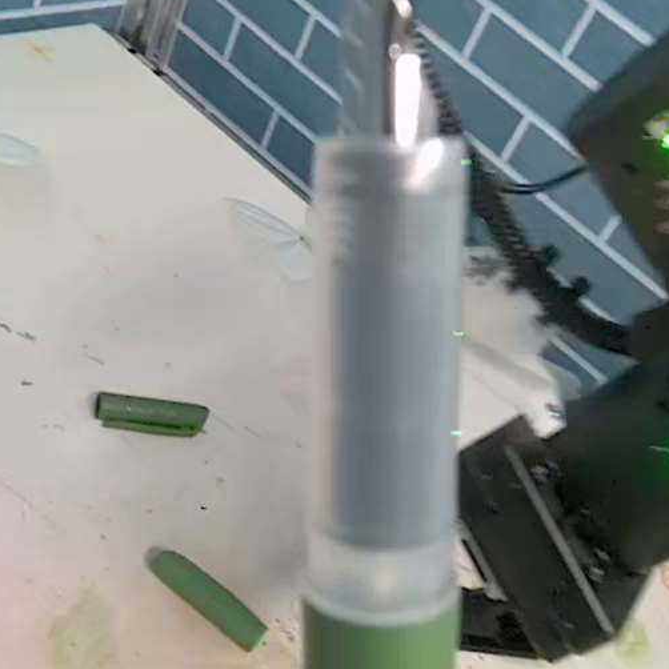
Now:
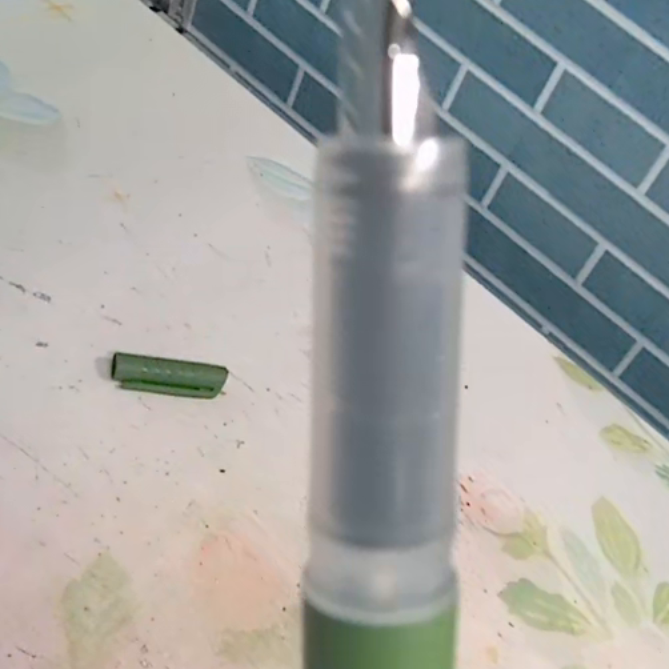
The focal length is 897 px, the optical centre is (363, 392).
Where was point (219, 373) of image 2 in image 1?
[199, 412]
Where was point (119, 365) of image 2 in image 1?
[102, 404]
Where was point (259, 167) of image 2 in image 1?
[235, 208]
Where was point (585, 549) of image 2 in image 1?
hidden
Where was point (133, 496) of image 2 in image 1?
[117, 533]
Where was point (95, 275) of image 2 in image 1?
[78, 315]
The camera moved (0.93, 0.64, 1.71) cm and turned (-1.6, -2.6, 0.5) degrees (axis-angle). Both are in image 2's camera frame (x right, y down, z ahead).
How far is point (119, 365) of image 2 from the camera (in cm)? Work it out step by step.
Match in image 1: (102, 404)
Lens distortion: small
Without the rotation = (102, 404) rotated by (1.6, 2.6, -0.5) degrees = (146, 381)
Shift in x = 146 - 119 = 27 px
Pixels from centre = 146 - 363 = -217 px
Depth = (focal length * move right - pixels from centre * move ahead) / shift = (897 * 0.93 - (-217) * 1.71) / 27 = (834.21 - (-371.07)) / 27 = 1205.28 / 27 = 44.6 cm
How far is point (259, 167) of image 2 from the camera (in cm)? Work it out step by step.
Match in image 1: (235, 208)
Lens distortion: small, but non-square pixels can throw off triangulation
Estimated depth ~ 61.6 cm
